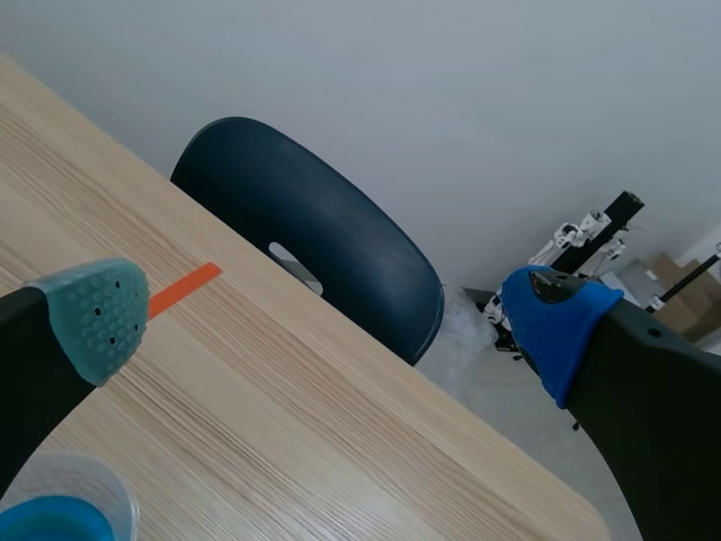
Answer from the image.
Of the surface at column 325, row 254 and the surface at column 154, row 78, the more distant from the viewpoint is the surface at column 154, row 78.
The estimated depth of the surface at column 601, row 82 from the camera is 126 cm.
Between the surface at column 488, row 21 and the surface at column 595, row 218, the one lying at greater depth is the surface at column 595, row 218.
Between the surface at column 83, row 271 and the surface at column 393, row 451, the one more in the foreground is the surface at column 83, row 271.
